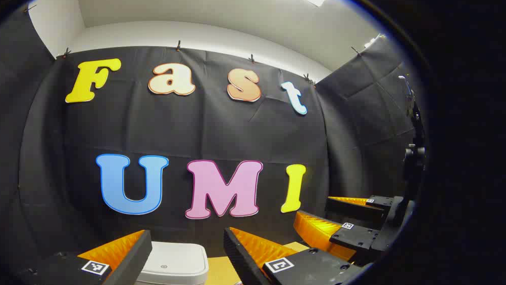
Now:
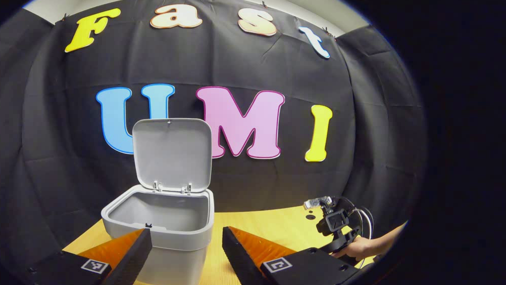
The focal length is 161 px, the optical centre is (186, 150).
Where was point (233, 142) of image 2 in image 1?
[218, 206]
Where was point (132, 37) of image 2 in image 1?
[131, 100]
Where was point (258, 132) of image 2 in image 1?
[239, 196]
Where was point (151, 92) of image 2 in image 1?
[147, 162]
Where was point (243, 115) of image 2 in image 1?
[227, 183]
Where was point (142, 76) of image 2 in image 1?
[140, 145]
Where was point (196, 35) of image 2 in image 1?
[189, 103]
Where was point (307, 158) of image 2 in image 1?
[282, 210]
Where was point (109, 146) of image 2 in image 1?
[107, 205]
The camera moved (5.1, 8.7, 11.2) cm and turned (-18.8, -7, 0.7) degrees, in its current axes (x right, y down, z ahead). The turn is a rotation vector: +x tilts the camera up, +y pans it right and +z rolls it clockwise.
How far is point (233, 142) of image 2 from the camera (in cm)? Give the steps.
Same point in image 1: (218, 206)
Lens distortion: too large to triangulate
Depth by eye ≈ 61.9 cm
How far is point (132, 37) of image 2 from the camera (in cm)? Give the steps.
Same point in image 1: (131, 100)
Lens distortion: too large to triangulate
Depth by eye ≈ 50.3 cm
